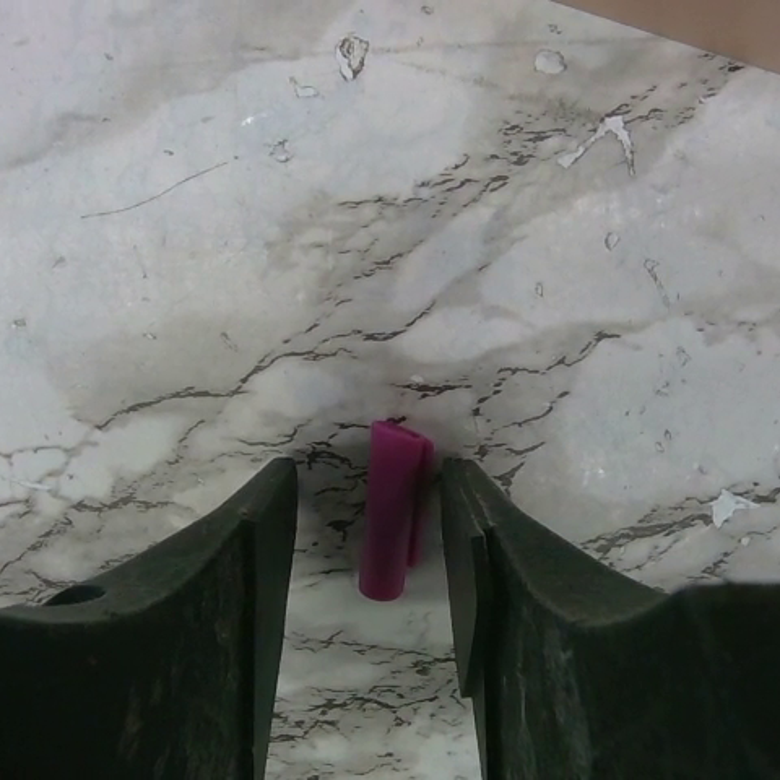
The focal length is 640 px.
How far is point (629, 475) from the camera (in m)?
0.151
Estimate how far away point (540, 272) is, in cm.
14.2
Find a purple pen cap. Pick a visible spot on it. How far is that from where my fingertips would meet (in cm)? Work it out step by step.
Where the fingertips would meet: at (370, 471), depth: about 14.9 cm
Purple pen cap: at (402, 454), depth: about 14.5 cm
Ahead = object depth - fingertip depth = 14.5 - 14.9 = -0.4 cm
Right of the fingertips: about 0.7 cm
Down from the fingertips: about -0.4 cm
Distance = sqrt(ahead^2 + right^2 + down^2) = sqrt((-0.4)^2 + 0.7^2 + (-0.4)^2) = 0.9 cm
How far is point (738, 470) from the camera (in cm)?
15.0
